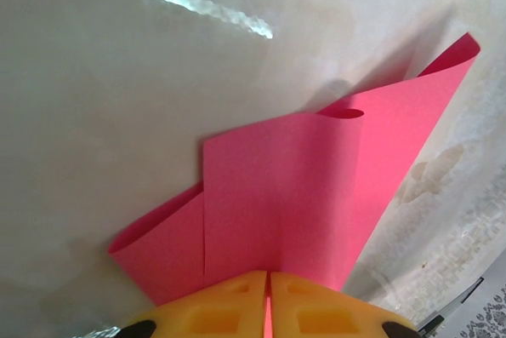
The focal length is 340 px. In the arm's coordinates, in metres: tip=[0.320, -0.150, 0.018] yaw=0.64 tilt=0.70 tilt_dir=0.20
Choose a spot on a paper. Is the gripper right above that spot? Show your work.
Paper: at (299, 186)
Spot straight below the gripper: (258, 273)
Offset right in the image: about 0.009 m
Offset up in the image: about 0.033 m
Image right, in the arm's axes = (cos(yaw), sin(yaw)) = (cos(0.64), sin(0.64)) = (0.802, 0.597)
Image up, in the arm's axes = (-sin(yaw), cos(yaw)) = (-0.597, 0.802)
Move = offset right * image right + offset up * image up = 0.009 * (0.802, 0.597) + 0.033 * (-0.597, 0.802) = (-0.012, 0.032) m
Target = tip + move = (0.320, -0.150) + (-0.012, 0.032) = (0.308, -0.118) m
Distance to move = sqrt((-0.012)^2 + 0.032^2) = 0.034 m
Lined up (within 0.02 m)? 0.034 >= 0.02, so no
